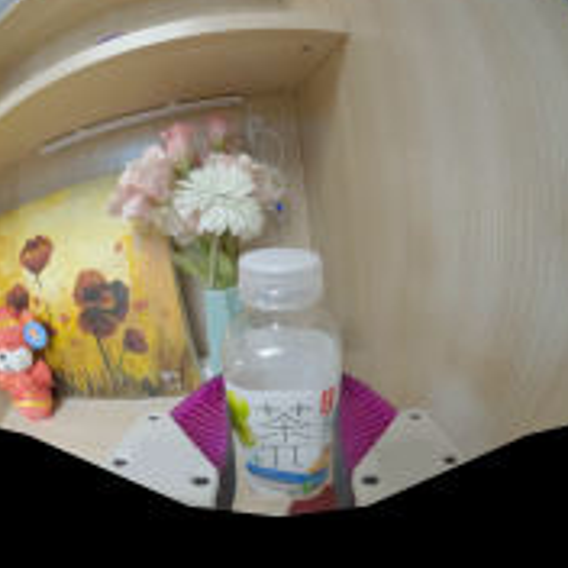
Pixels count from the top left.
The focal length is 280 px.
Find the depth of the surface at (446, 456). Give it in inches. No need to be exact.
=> 3 in
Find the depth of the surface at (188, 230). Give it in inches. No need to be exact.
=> 14 in
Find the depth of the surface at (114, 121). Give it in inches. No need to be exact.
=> 14 in
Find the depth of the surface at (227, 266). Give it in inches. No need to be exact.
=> 14 in
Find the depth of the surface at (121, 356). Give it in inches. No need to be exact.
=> 17 in
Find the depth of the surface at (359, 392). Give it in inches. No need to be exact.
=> 5 in
